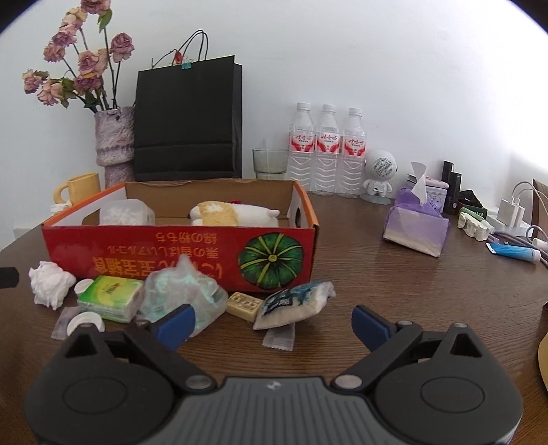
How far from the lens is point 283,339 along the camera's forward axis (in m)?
0.201

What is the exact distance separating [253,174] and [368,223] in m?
0.334

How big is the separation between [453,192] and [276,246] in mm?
596

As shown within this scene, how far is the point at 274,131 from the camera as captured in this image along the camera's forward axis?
0.599 meters

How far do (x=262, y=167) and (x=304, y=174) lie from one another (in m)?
0.106

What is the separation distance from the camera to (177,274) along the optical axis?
0.186 metres

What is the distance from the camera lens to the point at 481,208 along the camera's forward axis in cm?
54.3

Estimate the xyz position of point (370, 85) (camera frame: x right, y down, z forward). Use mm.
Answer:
(244, -415, 524)

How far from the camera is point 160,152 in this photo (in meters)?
0.523

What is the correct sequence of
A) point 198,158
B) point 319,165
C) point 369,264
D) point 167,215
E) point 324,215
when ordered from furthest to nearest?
1. point 319,165
2. point 198,158
3. point 324,215
4. point 167,215
5. point 369,264

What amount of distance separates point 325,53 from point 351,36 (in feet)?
0.309

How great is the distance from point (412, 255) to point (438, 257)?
4.9 centimetres

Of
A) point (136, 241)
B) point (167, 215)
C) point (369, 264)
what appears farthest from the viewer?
point (167, 215)

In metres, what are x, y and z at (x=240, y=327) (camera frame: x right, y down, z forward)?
(-0.030, 0.071, 0.217)

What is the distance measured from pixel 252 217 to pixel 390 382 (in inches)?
11.62

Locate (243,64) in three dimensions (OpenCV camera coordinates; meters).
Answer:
(-0.080, -0.460, 0.519)

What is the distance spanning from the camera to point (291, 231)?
0.720ft

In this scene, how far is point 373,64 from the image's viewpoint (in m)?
0.497

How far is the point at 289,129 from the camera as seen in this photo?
1.847 ft

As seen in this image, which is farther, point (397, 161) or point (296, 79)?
point (397, 161)

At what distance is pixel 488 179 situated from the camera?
1.950 feet

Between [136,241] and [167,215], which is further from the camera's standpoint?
[167,215]
